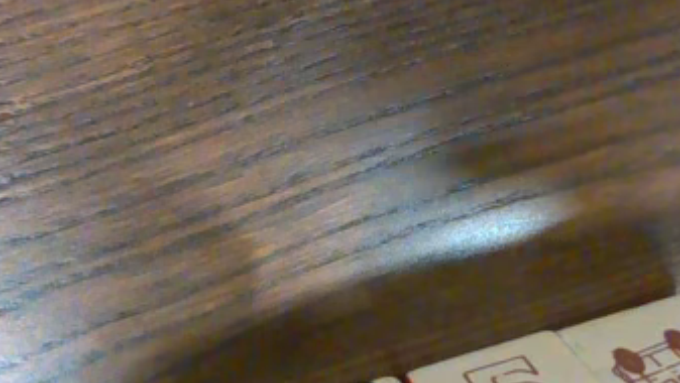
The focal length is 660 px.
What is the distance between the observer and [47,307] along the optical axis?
0.10m

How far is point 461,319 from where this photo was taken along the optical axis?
11.9cm

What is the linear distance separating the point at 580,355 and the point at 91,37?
0.10 m

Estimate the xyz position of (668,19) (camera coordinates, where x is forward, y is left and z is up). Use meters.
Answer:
(0.103, -0.053, 0.028)

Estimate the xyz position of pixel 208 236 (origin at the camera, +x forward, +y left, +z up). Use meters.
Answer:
(0.097, 0.019, -0.007)

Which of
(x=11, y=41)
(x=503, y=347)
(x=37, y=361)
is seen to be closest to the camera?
(x=11, y=41)

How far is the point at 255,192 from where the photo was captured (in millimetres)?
96

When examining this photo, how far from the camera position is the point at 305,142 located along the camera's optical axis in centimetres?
9.5

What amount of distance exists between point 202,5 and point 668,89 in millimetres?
78

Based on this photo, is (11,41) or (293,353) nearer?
(11,41)

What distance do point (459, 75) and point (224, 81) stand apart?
0.04 meters

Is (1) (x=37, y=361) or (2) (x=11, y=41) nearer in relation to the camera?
(2) (x=11, y=41)

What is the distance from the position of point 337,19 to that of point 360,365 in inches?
2.44

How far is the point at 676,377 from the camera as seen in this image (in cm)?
11.3

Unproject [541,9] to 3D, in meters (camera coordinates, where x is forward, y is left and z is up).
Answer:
(0.096, -0.030, 0.027)

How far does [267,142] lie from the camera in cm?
9.3

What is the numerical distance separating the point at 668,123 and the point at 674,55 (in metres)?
0.01

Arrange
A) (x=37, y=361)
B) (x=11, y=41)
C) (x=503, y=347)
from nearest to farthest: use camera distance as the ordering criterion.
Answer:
(x=11, y=41) → (x=37, y=361) → (x=503, y=347)

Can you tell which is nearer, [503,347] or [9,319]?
[9,319]

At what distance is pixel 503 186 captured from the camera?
0.11m

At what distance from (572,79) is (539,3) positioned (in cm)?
1.5

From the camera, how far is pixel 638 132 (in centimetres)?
11.2

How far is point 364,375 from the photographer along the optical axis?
0.12 meters
